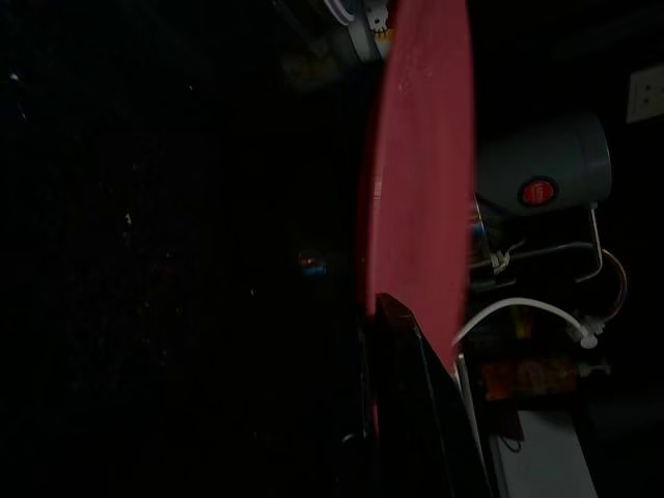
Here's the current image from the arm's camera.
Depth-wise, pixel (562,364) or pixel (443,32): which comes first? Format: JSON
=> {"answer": "pixel (443,32)"}
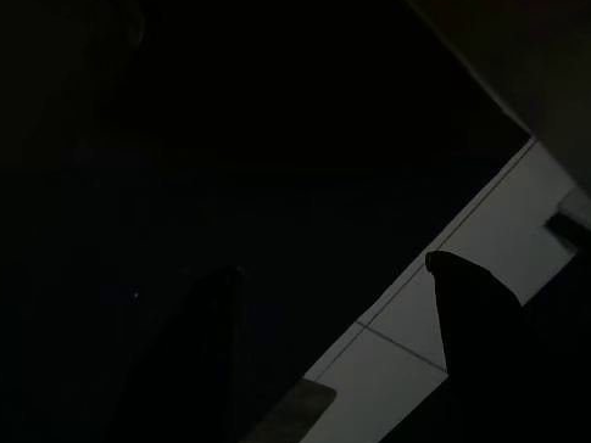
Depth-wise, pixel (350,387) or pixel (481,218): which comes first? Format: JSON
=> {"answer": "pixel (481,218)"}
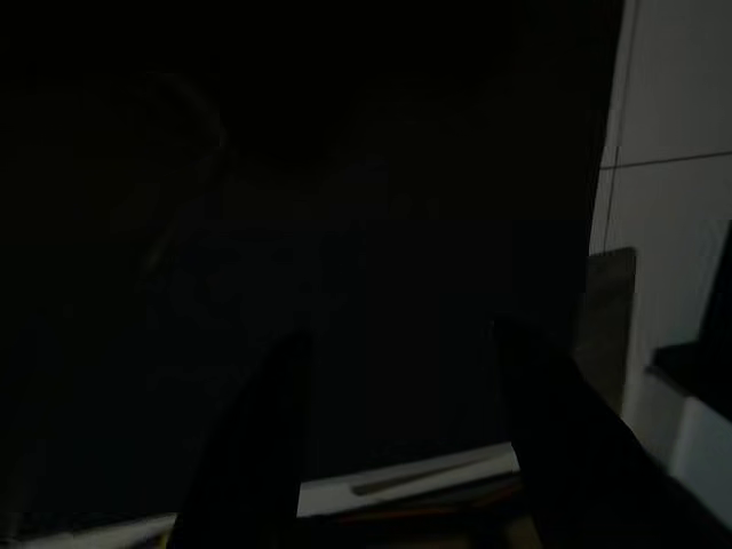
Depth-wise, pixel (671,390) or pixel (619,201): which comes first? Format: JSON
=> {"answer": "pixel (619,201)"}
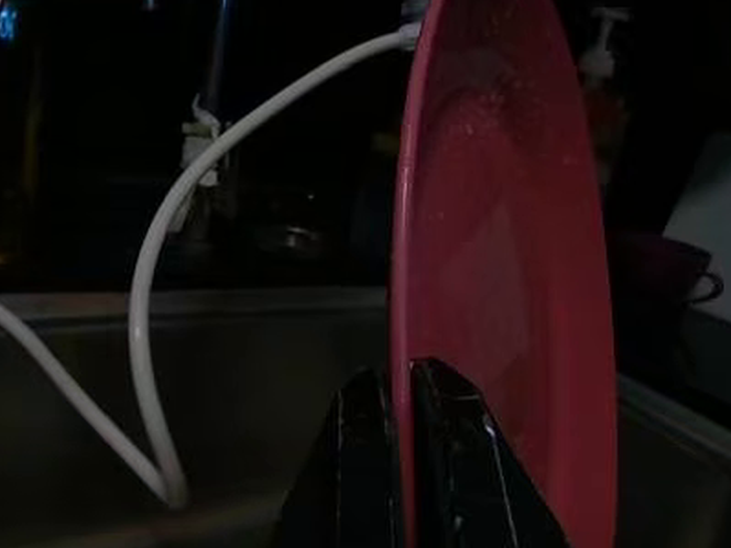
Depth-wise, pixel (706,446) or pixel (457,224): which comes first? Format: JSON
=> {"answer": "pixel (457,224)"}
